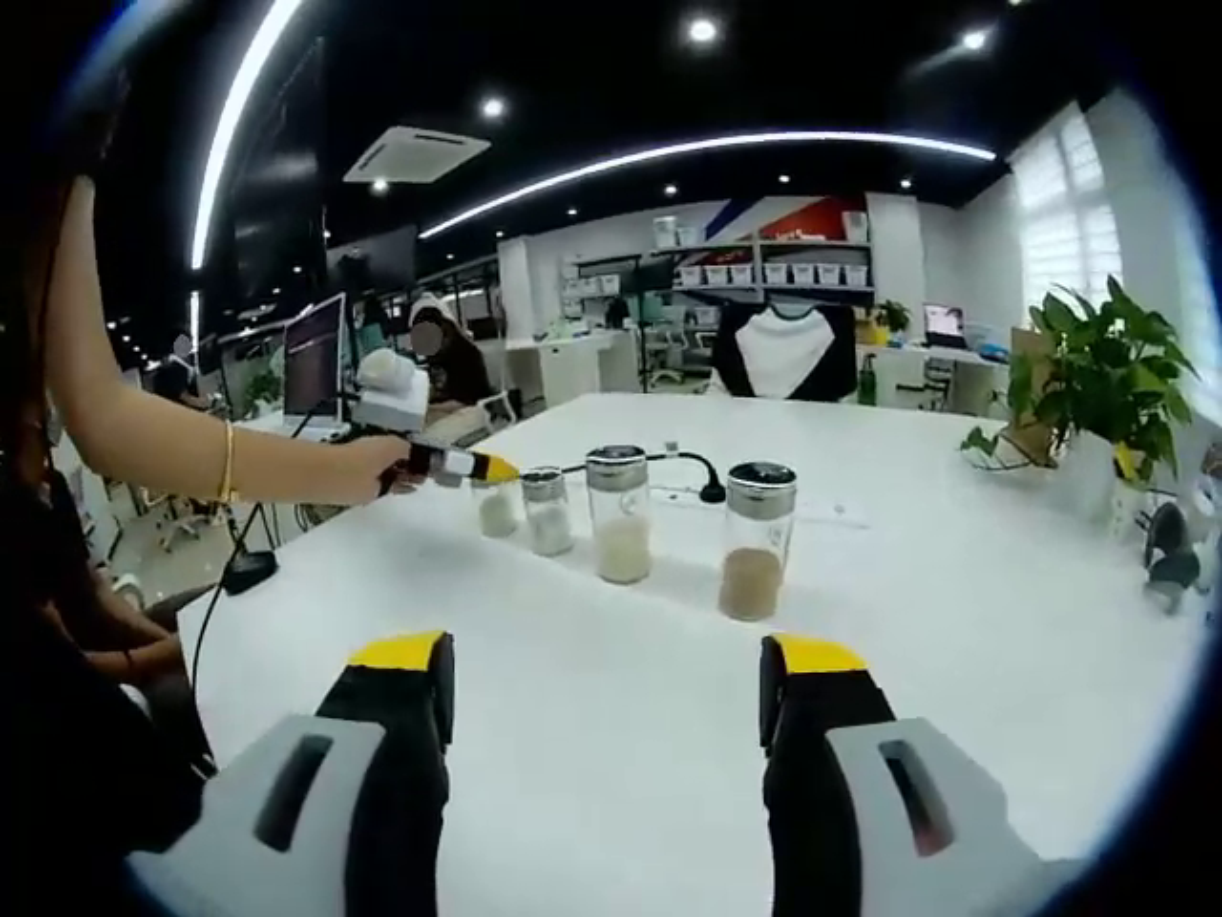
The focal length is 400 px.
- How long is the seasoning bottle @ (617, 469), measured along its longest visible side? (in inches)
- Approx. 5.2 in.
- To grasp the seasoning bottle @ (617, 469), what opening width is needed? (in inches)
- Approx. 2.0 in.
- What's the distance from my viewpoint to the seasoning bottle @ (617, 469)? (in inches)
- Approx. 13.3 in.
